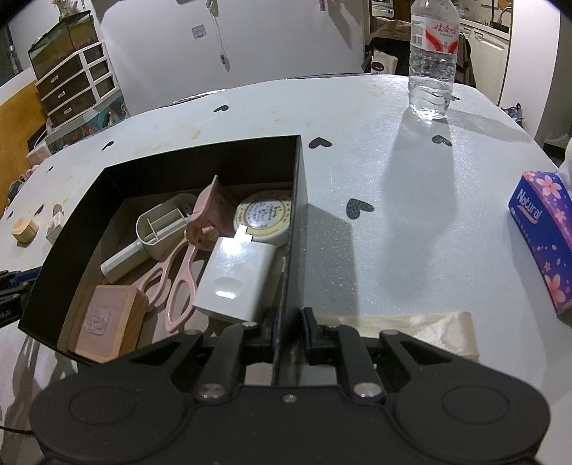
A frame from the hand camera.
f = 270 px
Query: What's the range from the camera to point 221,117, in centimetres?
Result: 37.9 centimetres.
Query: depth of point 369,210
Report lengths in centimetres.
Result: 22.0 centimetres.
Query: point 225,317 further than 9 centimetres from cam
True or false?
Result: True.
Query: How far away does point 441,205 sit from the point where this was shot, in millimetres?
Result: 214 millimetres.
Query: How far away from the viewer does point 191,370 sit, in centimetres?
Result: 7.0 centimetres.
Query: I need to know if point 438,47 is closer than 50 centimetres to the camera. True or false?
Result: True.
